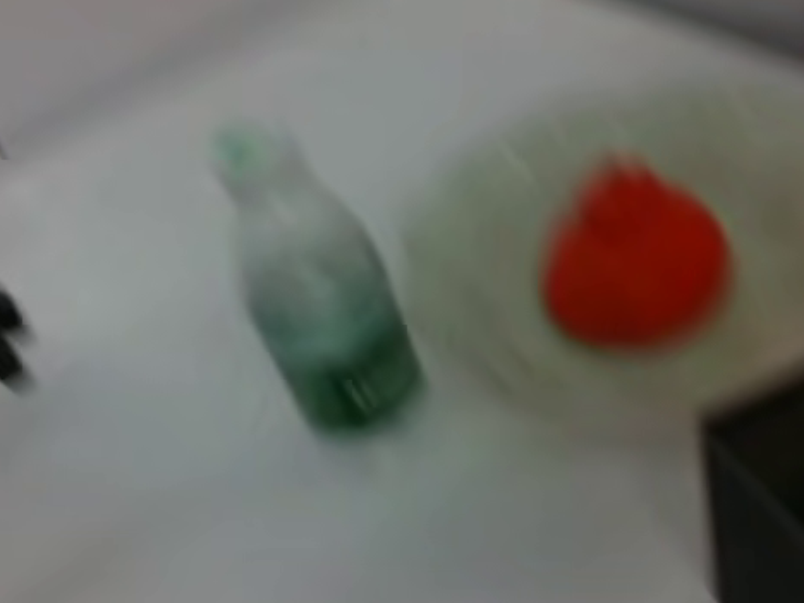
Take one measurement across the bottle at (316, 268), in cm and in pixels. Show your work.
Actual size ≈ 5.8 cm
Edges: (245, 297), (373, 246)
Size in pixels = √((373 - 245)² + (297 - 246)²) = 138 px
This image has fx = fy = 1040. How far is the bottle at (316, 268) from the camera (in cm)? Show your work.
Depth = focal length · actual size / size in pixels = 1040 · 5.8 / 138 = 43.7 cm
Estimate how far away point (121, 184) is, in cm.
74.9
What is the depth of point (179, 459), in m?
0.525
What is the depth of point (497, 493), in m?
0.451
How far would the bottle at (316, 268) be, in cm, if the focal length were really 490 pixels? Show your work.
Depth = focal length · actual size / size in pixels = 490 · 5.8 / 138 = 20.6 cm
